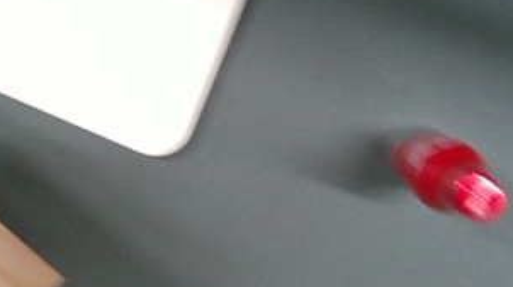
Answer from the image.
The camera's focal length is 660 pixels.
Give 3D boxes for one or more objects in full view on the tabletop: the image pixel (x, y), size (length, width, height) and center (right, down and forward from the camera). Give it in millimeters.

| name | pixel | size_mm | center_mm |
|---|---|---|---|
| red bottle | [444, 172] | [47, 43, 180] | [131, 18, 499] |

